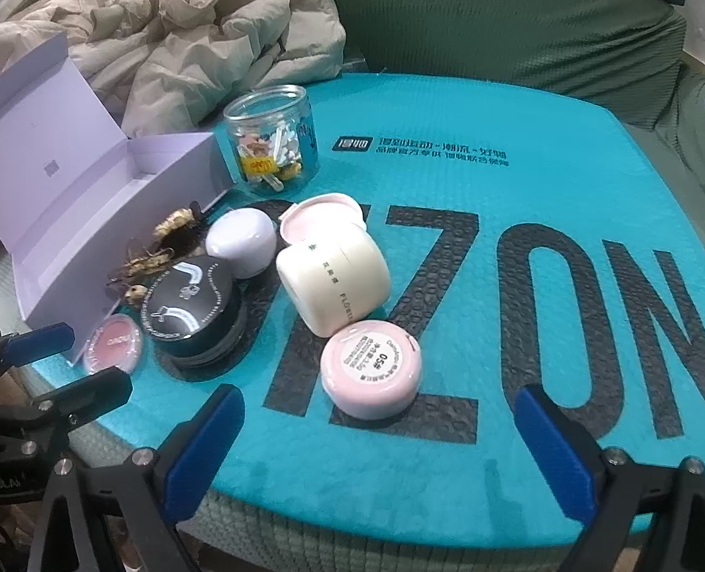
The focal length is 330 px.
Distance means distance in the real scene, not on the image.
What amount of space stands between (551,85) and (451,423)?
2.302 feet

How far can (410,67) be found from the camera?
55.2 cm

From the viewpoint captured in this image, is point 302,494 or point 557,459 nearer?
point 557,459

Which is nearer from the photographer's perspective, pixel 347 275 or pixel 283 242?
pixel 347 275

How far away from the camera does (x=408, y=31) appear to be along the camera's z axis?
49.7 cm

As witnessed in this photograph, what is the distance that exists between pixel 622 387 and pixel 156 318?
0.290 meters

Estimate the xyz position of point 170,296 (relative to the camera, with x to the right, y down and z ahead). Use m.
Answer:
(-0.117, 0.006, 0.187)

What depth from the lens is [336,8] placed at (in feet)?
1.554

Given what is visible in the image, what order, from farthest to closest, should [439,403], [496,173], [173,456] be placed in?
[496,173] → [439,403] → [173,456]

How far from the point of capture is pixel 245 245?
213mm

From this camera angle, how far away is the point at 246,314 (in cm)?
20.9

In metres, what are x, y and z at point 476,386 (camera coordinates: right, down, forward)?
(0.066, 0.055, 0.163)

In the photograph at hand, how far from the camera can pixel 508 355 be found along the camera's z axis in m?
0.172

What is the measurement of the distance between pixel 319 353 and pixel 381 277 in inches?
2.26

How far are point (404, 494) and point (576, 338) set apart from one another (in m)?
0.141

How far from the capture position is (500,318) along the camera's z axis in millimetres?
189

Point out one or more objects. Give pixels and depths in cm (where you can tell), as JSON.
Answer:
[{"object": "cream jar", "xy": [336, 282], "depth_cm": 16.4}, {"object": "pink pot", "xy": [371, 367], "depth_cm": 15.5}, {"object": "beige jacket", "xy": [168, 24]}, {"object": "teal padded mailer", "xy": [665, 477]}]

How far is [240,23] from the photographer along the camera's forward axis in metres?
0.383
